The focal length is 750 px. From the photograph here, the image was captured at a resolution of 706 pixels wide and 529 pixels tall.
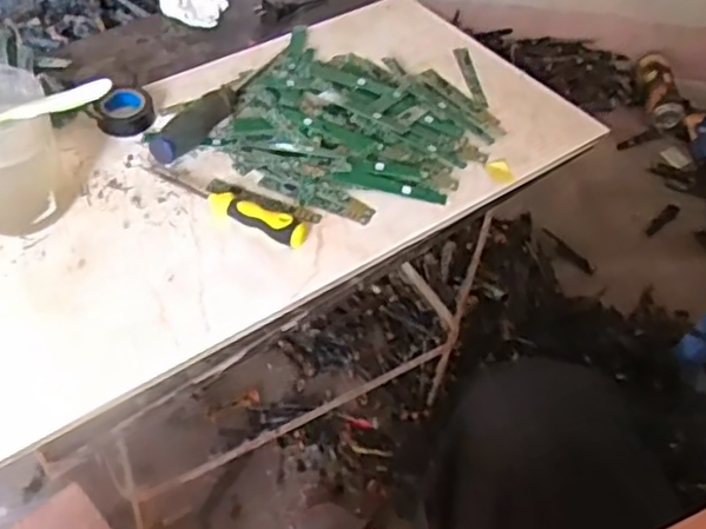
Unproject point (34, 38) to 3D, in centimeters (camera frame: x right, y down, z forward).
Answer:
(-57.5, -40.9, 132.3)

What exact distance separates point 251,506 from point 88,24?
930mm

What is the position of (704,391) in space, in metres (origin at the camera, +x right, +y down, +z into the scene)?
(0.385, 0.140, 0.856)

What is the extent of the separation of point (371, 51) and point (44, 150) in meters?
0.35

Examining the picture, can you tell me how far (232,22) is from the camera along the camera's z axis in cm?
77.5

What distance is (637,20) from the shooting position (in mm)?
1336

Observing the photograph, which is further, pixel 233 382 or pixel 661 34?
pixel 661 34

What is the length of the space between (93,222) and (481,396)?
0.32m

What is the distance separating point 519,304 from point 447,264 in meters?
0.11

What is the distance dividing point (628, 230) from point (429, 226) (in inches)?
27.22

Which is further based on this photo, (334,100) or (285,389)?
(285,389)

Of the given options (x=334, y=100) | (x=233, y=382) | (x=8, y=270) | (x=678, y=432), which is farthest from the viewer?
(x=233, y=382)

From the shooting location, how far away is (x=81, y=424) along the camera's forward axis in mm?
465

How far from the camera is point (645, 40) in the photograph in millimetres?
1332

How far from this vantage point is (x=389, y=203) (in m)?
0.61

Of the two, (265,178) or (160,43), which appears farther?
(160,43)

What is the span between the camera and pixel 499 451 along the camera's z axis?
45.2 centimetres

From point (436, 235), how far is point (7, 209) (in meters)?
0.33

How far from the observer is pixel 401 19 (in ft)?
2.61

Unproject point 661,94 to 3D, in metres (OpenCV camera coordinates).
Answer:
(0.509, -0.281, 1.276)

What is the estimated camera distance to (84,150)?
622mm

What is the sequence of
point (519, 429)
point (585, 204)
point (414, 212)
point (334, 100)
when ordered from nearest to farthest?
point (519, 429)
point (414, 212)
point (334, 100)
point (585, 204)

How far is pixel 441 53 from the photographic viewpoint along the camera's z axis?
755mm
